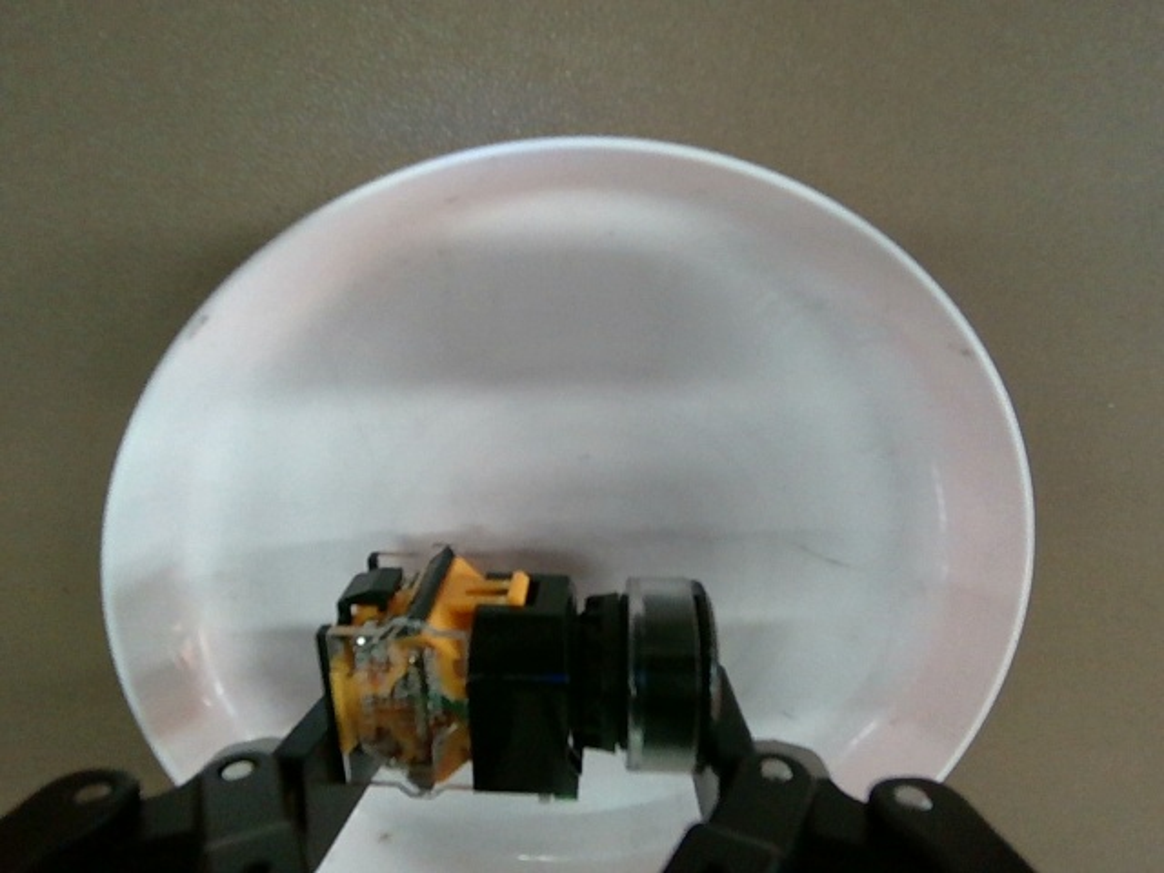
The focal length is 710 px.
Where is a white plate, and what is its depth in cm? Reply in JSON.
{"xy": [582, 364], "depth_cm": 13.8}
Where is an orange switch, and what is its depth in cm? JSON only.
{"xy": [519, 677], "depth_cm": 10.7}
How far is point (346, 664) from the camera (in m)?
0.11
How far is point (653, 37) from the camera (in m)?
0.12
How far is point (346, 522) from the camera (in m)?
0.14
